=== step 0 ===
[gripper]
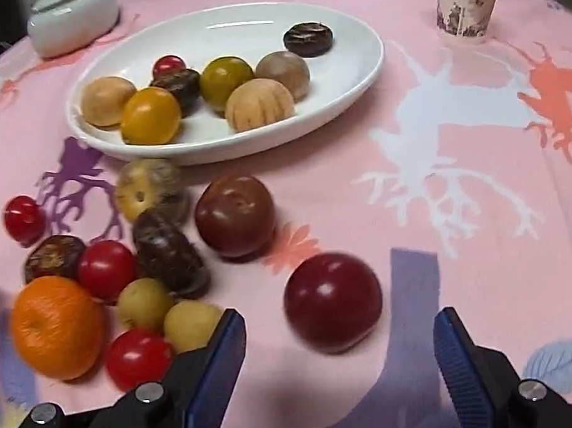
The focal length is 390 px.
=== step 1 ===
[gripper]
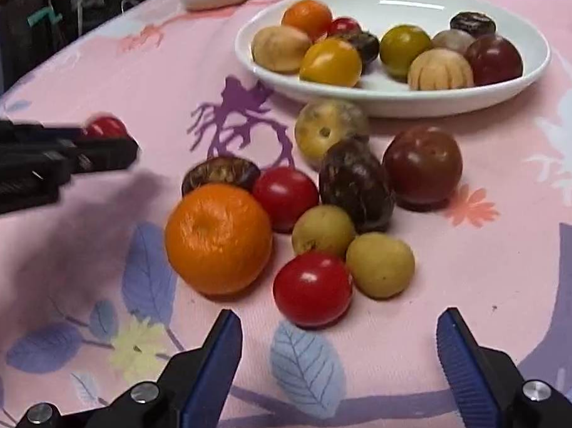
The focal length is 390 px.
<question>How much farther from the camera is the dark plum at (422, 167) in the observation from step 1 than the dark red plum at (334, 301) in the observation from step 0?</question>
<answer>3.6 centimetres.</answer>
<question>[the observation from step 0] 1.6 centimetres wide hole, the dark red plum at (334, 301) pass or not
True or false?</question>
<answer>False.</answer>
